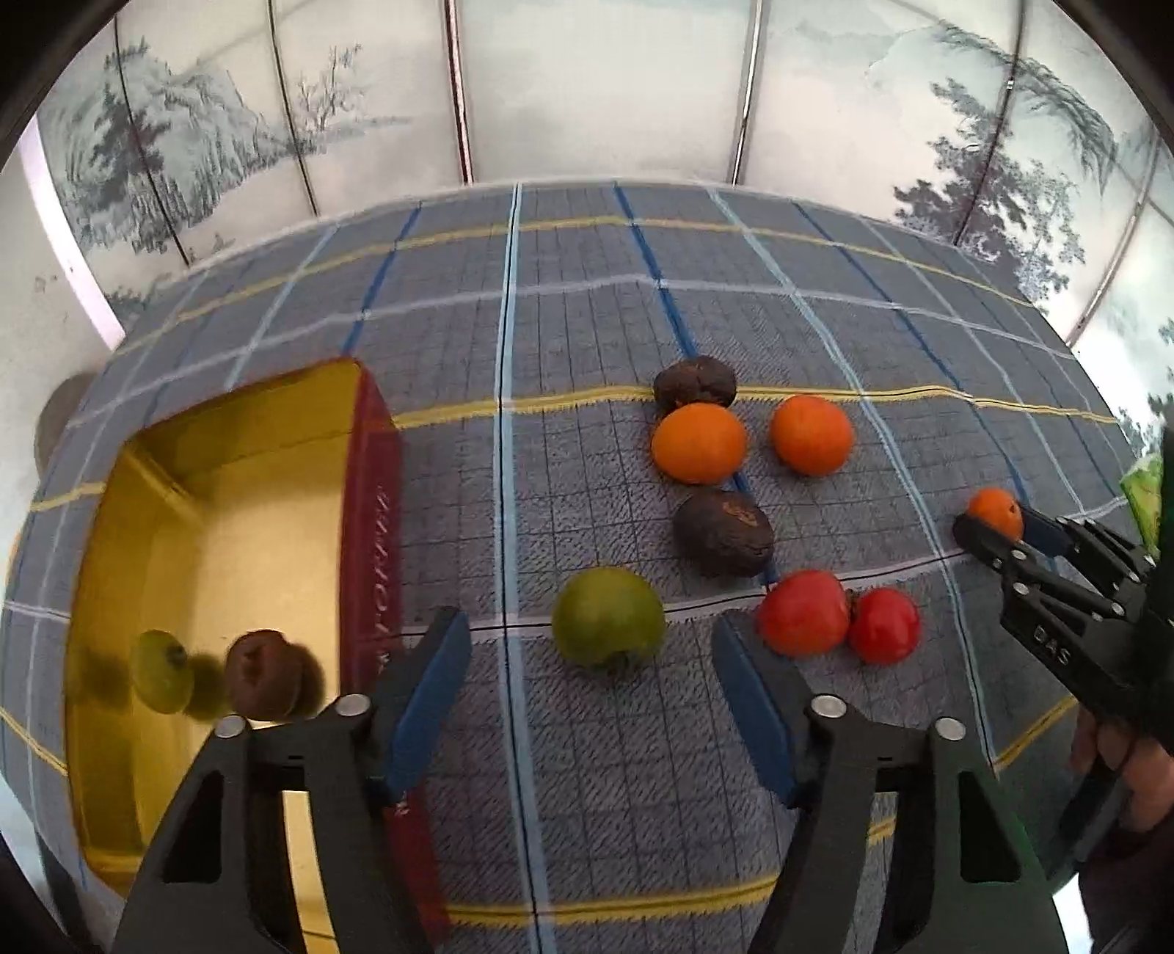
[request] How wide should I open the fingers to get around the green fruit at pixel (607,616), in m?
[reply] 0.036 meters
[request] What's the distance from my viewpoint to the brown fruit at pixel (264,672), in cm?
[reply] 12.4 centimeters
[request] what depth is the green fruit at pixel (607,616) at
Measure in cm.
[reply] 13.0 centimeters
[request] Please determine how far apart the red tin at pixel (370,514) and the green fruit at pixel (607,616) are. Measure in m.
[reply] 0.090 meters
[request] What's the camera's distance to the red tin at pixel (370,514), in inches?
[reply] 5.8 inches
